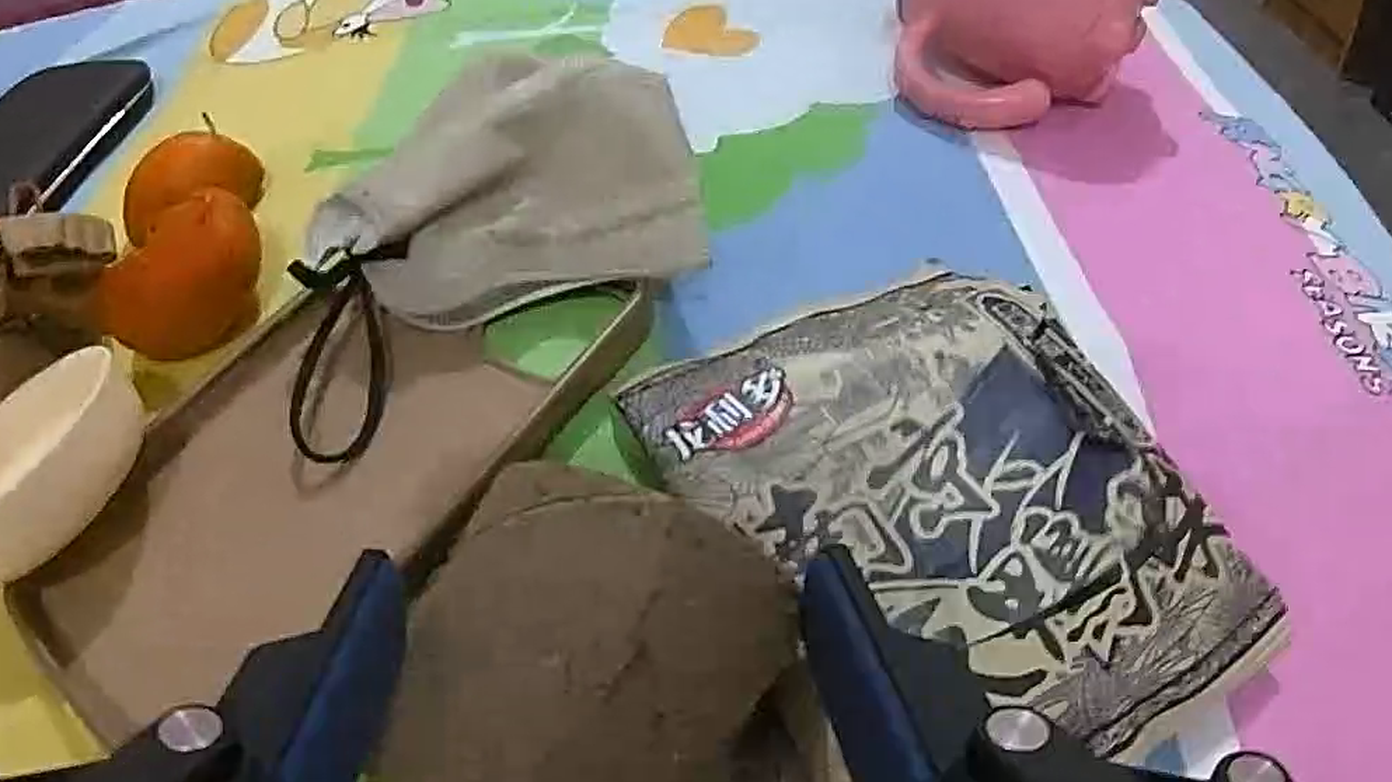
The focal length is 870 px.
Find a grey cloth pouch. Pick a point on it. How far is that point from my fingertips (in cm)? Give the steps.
Where the fingertips would meet: at (605, 575), depth: about 12.9 cm
Grey cloth pouch: at (537, 178), depth: about 19.1 cm
Forward = object depth - fingertip depth = 19.1 - 12.9 = 6.2 cm
Right of the fingertips: about -1.5 cm
Down from the fingertips: about -7.2 cm
Total distance = sqrt(forward^2 + right^2 + down^2) = sqrt(6.2^2 + (-1.5)^2 + (-7.2)^2) = 9.6 cm
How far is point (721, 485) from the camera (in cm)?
14.7
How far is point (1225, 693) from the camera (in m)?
0.113
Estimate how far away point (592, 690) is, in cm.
9.4
